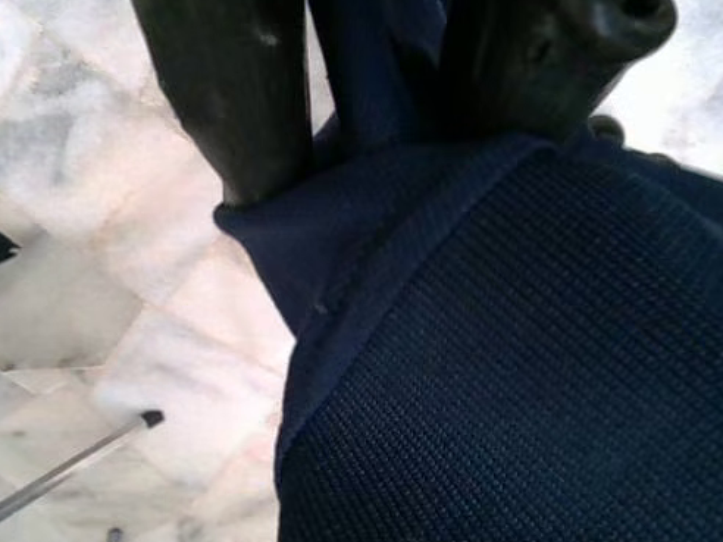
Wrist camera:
the surface at column 465, row 359 / the surface at column 487, row 461 distance: 11 millimetres
the surface at column 440, row 491 depth estimate: 64 millimetres
distance the surface at column 378, row 495 to the surface at column 556, row 325: 28 millimetres
nearest pick (the surface at column 378, row 225, the surface at column 84, row 35): the surface at column 378, row 225
the surface at column 378, row 495 range from camera: 67 millimetres
the surface at column 556, row 325 distance from viewpoint: 63 millimetres
